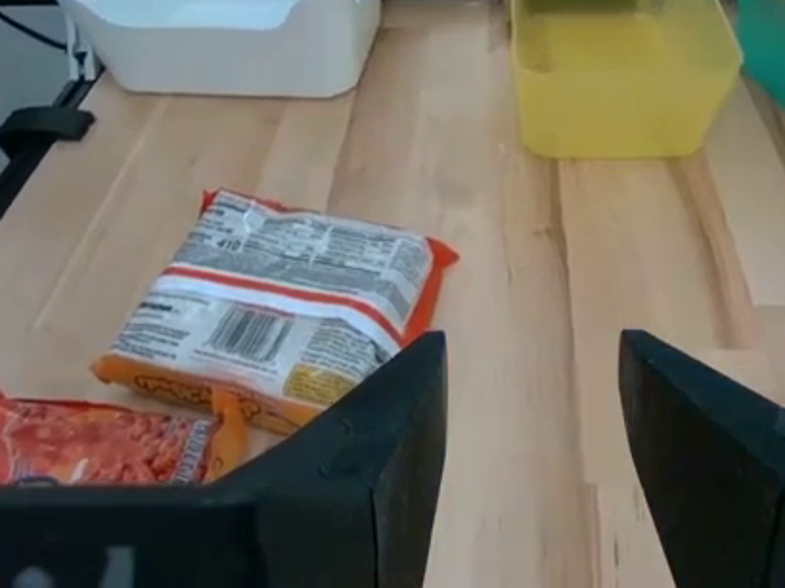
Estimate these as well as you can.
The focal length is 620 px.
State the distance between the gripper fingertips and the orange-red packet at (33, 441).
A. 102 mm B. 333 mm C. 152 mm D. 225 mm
D. 225 mm
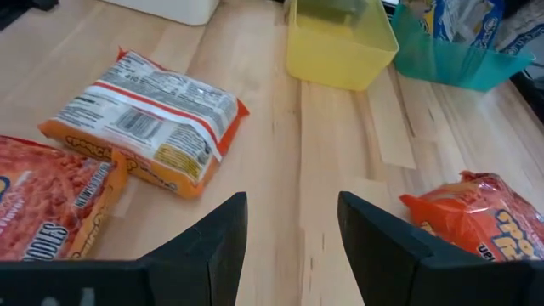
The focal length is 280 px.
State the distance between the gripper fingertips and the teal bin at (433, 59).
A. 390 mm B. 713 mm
A. 390 mm
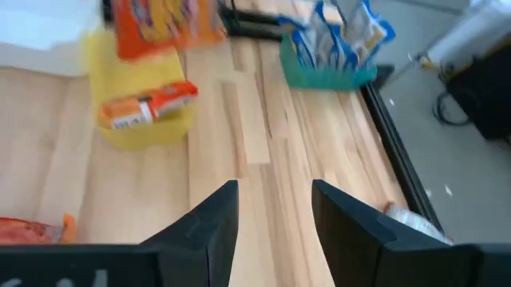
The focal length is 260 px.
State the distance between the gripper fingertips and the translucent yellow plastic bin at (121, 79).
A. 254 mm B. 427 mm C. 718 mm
B. 427 mm
